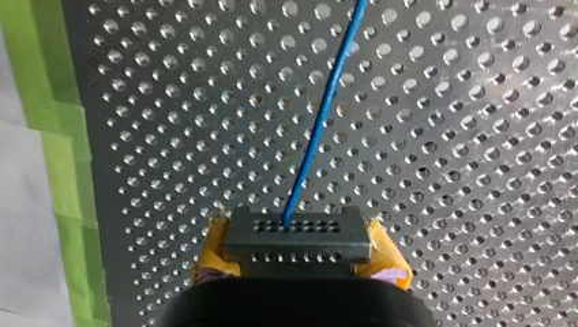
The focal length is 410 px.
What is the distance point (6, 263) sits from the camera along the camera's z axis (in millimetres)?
415

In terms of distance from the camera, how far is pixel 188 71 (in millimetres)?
280

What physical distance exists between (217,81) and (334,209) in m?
0.13

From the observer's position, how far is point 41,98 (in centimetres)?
30.9

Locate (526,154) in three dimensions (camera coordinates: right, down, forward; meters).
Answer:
(0.156, -0.013, 0.273)

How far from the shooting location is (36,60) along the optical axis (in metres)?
0.29

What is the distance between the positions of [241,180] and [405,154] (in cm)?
12.2

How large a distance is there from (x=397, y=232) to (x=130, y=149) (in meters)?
0.21

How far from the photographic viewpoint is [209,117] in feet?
0.96

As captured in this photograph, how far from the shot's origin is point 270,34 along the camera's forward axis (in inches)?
10.23

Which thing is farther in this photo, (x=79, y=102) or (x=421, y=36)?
(x=79, y=102)

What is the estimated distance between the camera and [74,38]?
0.927ft

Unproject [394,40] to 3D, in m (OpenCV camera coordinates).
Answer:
(0.063, -0.082, 0.249)

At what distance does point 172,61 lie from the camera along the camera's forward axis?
0.913ft

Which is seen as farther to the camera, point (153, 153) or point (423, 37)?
point (153, 153)

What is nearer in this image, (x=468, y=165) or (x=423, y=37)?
(x=423, y=37)

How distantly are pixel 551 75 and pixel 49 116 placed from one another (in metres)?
0.35

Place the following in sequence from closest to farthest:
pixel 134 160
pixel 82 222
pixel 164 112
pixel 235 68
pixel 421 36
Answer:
1. pixel 421 36
2. pixel 235 68
3. pixel 164 112
4. pixel 134 160
5. pixel 82 222

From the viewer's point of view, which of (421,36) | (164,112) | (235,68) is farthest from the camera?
(164,112)

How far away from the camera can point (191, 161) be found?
0.31m

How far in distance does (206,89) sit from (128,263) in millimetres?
191

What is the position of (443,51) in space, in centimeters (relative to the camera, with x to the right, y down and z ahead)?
(9.2, -7.5, 24.8)

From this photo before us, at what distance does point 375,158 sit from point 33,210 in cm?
30.4
